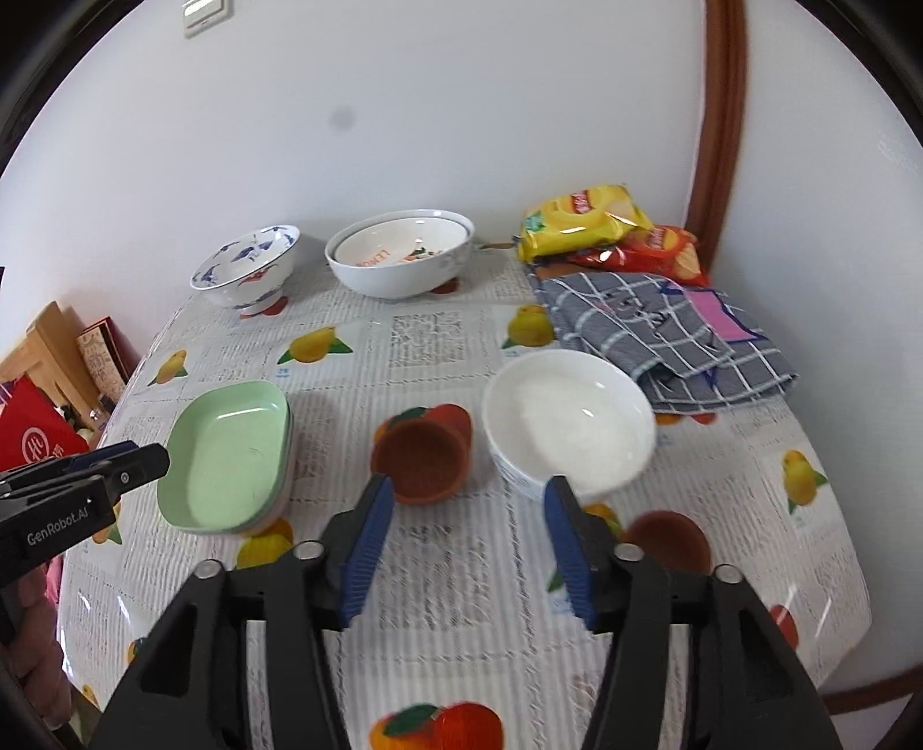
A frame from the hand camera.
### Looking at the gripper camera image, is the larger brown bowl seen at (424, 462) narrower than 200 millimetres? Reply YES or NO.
YES

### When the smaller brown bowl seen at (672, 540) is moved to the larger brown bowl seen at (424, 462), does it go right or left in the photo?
left

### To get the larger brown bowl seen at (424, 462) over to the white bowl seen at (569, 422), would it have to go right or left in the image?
right

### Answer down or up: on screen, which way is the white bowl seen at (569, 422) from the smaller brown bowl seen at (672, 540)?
up

